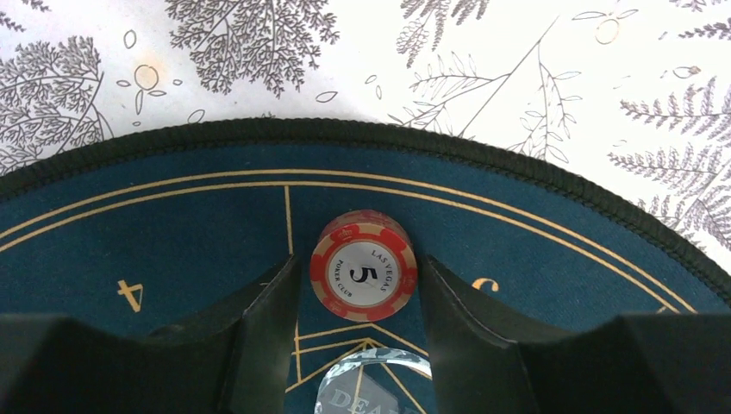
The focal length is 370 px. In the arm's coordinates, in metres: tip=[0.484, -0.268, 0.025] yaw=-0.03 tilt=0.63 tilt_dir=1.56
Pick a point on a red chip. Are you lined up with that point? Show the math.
Red chip: at (364, 260)
Where the gripper would land if it went straight down: (361, 257)
Gap right in the picture ≈ 0.001 m
Gap up in the picture ≈ 0.004 m
Picture right, in the arm's axes = (cos(yaw), sin(yaw)) = (cos(-0.03), sin(-0.03)) = (1.000, -0.030)
Picture up, in the arm's axes = (-sin(yaw), cos(yaw)) = (0.030, 1.000)
Move = gap right * picture right + gap up * picture up = 0.001 * (1.000, -0.030) + 0.004 * (0.030, 1.000) = (0.001, 0.004) m
Goal = tip + move = (0.484, -0.268) + (0.001, 0.004) = (0.485, -0.264) m
Length of the move = sqrt(0.001^2 + 0.004^2) = 0.004 m
Lined up (within 0.02 m)? 0.004 < 0.02, so yes
